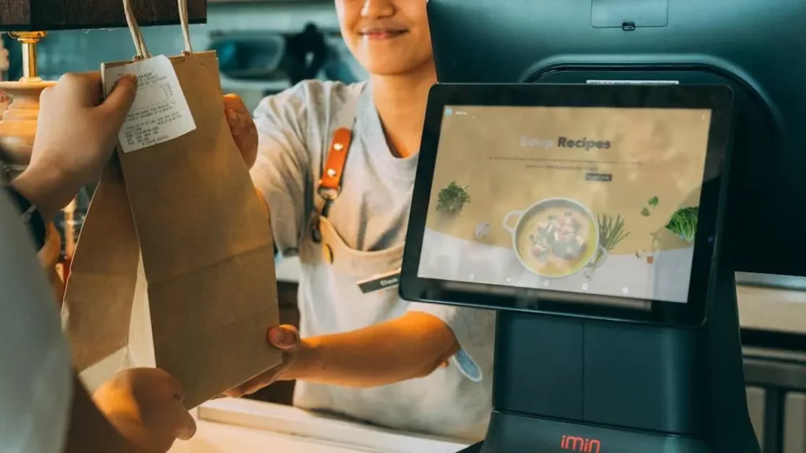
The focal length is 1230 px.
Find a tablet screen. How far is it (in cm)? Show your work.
Pixel: (567, 200)
Endpoints: (430, 202), (698, 195)
Apparent span = sqrt((698 - 430)^2 + (202 - 195)^2) = 268 px
Real span: about 21.8 cm
Distance = focal length * real span / apparent span = 1230 * 21.8 / 268 = 100.1 cm
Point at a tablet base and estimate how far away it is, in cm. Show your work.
Pixel: (620, 385)
Endpoints: (495, 388), (741, 381)
Apparent span = sqrt((741 - 495)^2 + (388 - 381)^2) = 246 px
Real span: about 21.0 cm
Distance = focal length * real span / apparent span = 1230 * 21.0 / 246 = 105.0 cm
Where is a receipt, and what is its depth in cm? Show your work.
Pixel: (152, 104)
Endpoints: (143, 60), (160, 142)
Apparent span = sqrt((160 - 143)^2 + (142 - 60)^2) = 84 px
Real span: about 7.0 cm
Distance = focal length * real span / apparent span = 1230 * 7.0 / 84 = 102.5 cm
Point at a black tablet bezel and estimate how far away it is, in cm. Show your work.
Pixel: (574, 299)
Endpoints: (409, 222), (724, 183)
Apparent span = sqrt((724 - 409)^2 + (222 - 183)^2) = 317 px
Real span: about 25.6 cm
Distance = focal length * real span / apparent span = 1230 * 25.6 / 317 = 99.3 cm
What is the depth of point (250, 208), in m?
1.113
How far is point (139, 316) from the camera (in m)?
1.034
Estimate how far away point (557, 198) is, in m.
1.001
